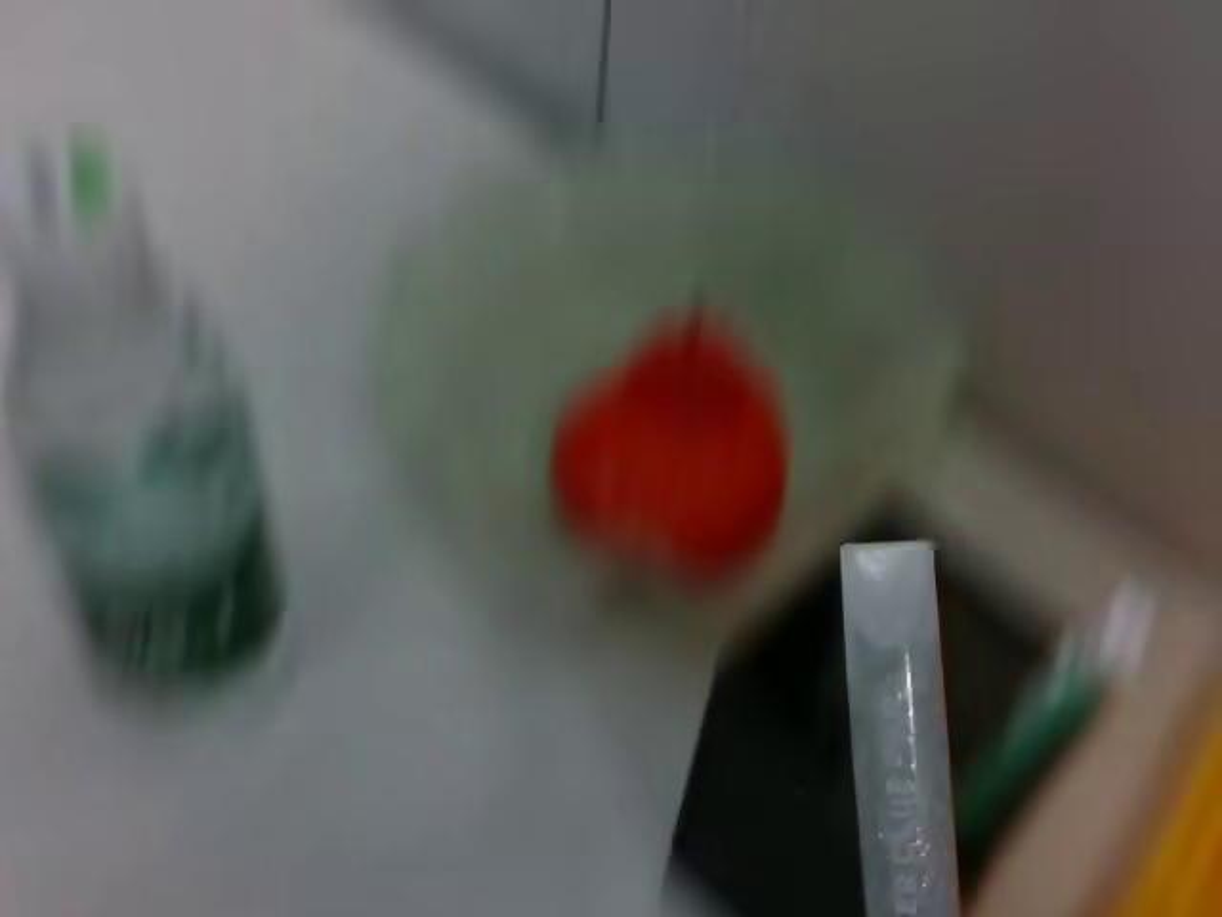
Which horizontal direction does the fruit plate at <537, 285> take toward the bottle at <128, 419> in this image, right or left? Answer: Left.
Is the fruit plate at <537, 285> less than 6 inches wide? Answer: No.
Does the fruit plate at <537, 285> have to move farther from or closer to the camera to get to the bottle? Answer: Closer.
